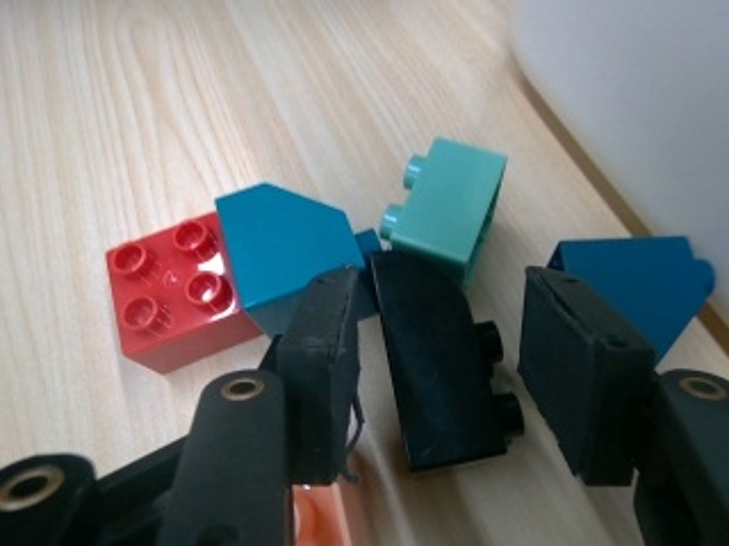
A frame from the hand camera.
For the teal block at 433,228, is its width over 0.3 inches?
Answer: yep
